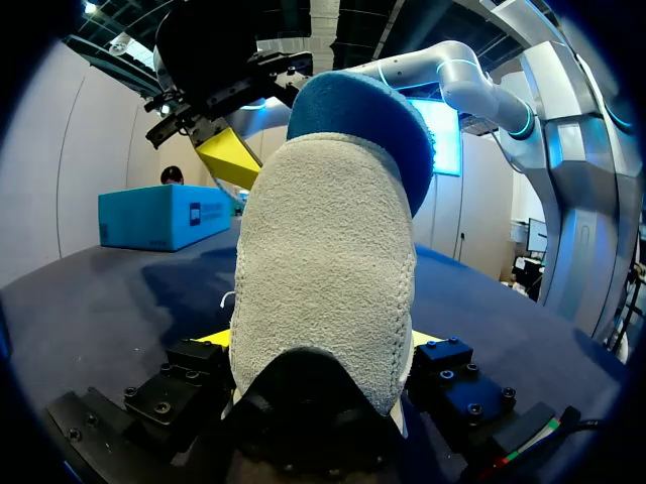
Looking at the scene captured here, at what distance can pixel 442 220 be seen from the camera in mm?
2105

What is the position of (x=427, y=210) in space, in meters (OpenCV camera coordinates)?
(1.166, -0.402, 2.119)

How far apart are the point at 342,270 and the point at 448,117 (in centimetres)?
190.5

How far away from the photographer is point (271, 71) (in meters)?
0.10

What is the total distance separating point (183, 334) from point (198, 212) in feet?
1.36

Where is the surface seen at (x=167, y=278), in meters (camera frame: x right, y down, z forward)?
(-0.219, 0.046, 0.244)

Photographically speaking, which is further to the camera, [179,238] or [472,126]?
[472,126]

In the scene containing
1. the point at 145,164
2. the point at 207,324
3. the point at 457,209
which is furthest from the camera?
the point at 457,209

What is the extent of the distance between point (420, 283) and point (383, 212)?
274 millimetres

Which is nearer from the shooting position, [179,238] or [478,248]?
[179,238]

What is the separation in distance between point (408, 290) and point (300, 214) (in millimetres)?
44

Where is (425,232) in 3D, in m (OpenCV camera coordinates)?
(1.159, -0.160, 2.178)

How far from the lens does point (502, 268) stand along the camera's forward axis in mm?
2065

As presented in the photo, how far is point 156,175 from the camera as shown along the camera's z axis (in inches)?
68.36

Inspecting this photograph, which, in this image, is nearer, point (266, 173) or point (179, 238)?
point (266, 173)

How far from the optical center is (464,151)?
6.256ft

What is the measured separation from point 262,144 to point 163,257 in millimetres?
2349

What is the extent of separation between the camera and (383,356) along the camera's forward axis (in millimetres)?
60

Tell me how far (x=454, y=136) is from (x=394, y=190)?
5.947ft

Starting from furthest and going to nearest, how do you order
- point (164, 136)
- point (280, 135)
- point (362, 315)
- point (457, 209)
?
point (280, 135) → point (457, 209) → point (164, 136) → point (362, 315)

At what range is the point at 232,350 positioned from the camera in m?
0.07

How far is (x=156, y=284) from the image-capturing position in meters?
0.22

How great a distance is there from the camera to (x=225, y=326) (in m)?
0.17
